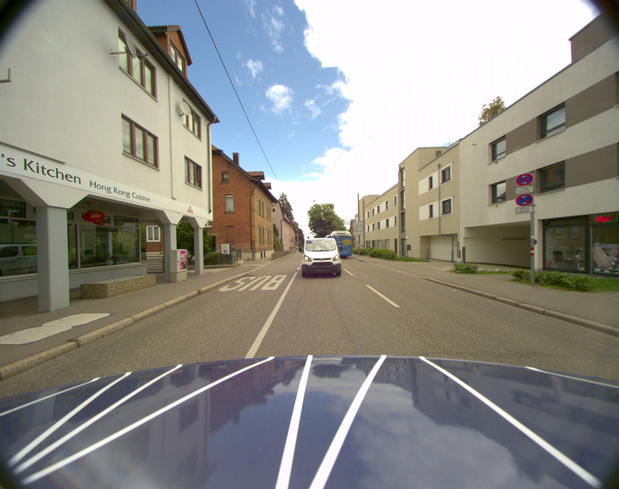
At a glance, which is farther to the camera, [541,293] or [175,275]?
[175,275]

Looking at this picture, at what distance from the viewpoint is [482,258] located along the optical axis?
16.9m

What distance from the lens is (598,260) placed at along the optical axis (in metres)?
9.28

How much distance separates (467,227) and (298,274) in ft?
44.7

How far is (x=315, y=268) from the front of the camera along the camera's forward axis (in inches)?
417

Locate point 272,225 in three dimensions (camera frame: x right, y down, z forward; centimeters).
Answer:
(-585, -325, 3337)

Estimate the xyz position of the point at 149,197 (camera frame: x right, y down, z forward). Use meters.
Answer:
(-6.11, -1.89, 8.24)

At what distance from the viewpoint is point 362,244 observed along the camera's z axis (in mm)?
51569

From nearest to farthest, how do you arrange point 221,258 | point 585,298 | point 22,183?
point 22,183, point 585,298, point 221,258

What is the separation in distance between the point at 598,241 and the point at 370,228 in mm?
33619

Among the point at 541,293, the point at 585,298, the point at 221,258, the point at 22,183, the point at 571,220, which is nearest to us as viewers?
the point at 22,183

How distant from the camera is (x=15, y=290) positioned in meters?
6.30

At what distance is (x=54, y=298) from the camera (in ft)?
17.2

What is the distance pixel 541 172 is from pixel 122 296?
19560 mm

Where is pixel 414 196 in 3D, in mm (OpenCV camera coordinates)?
(12055, -5879, 25154)

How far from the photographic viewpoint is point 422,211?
23496mm

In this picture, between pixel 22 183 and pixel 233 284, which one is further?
pixel 233 284

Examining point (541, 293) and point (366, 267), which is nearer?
point (541, 293)

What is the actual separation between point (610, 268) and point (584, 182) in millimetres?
3724

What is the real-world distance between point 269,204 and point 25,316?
1040 inches

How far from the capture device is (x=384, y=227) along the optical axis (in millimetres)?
35817

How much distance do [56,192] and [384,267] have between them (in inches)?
630

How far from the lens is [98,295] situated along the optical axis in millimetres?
6441
